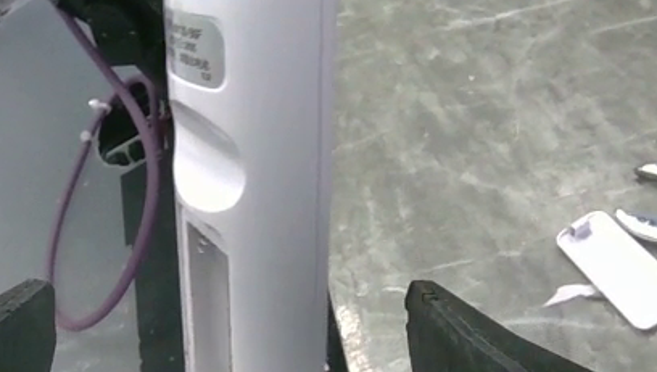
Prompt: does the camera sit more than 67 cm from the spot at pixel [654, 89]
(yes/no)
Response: no

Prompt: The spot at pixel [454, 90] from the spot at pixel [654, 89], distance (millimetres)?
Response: 105 mm

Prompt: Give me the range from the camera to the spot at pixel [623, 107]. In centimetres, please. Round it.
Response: 38 cm

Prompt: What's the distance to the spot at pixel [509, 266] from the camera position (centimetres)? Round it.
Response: 36 cm

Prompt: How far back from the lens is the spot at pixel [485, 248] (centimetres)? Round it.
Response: 37 cm

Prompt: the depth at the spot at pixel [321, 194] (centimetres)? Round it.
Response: 13 cm

